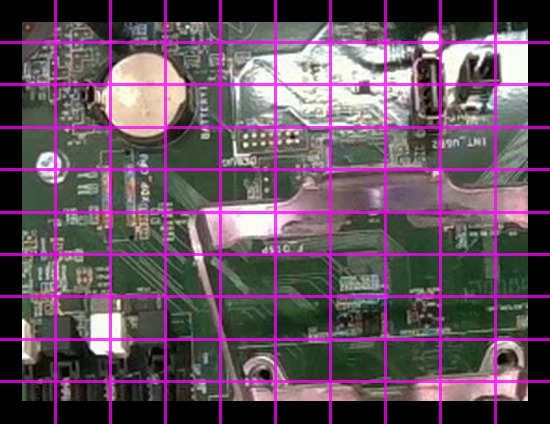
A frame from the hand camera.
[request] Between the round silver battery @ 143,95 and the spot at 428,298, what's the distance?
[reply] Around 8.0 centimeters.
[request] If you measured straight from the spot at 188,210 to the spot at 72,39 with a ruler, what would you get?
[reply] It comes to 5.0 centimeters.
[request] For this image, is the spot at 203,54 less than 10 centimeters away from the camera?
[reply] no
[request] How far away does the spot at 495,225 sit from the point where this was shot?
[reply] 16.4 centimeters or so.
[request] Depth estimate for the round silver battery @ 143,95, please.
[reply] That's 17.5 centimeters.
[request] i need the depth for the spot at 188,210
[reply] 17.6 centimeters.
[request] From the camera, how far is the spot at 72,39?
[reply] Roughly 18.6 centimeters from the viewpoint.
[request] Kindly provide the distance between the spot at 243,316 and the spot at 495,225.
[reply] Best guess: 6.1 centimeters.
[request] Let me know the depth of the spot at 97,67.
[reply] It's about 18.4 centimeters away.
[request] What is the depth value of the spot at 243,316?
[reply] 17.1 centimeters.
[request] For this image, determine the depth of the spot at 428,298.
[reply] 16.7 centimeters or so.
